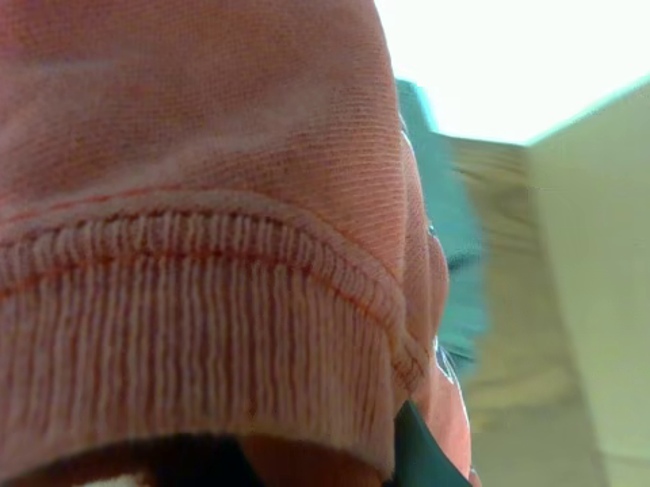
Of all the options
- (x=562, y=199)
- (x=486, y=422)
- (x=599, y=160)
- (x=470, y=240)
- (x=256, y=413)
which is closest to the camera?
(x=256, y=413)

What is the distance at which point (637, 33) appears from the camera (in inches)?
15.85

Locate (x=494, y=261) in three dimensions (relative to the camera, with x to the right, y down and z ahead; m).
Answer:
(0.211, 0.022, 0.543)

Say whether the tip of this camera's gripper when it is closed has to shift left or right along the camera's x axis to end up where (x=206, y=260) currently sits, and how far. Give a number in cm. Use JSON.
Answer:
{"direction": "left", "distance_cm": 1.9}

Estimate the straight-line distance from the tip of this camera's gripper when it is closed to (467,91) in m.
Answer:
0.440

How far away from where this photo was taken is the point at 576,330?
1.812ft

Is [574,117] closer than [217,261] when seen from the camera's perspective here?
No

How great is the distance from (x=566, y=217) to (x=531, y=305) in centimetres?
12.2

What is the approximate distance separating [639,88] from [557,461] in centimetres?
42.9

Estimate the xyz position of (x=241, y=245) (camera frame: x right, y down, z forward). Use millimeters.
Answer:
(-13, 0, 71)

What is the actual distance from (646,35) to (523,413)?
1.335 feet

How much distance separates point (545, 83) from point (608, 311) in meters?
0.275

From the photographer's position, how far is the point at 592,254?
0.528m

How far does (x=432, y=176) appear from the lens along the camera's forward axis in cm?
38.6

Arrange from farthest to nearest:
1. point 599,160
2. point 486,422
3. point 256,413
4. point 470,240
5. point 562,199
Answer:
point 562,199
point 599,160
point 486,422
point 470,240
point 256,413

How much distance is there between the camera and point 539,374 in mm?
524

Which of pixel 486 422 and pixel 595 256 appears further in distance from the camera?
pixel 595 256

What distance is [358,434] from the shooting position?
2.93 inches

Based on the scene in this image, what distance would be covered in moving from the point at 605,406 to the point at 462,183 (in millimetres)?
319

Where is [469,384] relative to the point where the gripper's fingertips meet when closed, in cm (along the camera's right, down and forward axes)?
(15.7, 11.9, 38.1)

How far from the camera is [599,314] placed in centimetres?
52.5

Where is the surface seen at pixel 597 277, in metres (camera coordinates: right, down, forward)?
(0.329, 0.041, 0.525)

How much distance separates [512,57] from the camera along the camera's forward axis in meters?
0.414

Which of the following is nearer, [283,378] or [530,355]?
[283,378]

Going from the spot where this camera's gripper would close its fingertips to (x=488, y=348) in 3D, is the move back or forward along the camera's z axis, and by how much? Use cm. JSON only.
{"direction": "forward", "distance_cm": 40.5}

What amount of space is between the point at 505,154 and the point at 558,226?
0.121 m

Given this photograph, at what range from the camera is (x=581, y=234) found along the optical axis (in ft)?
1.769
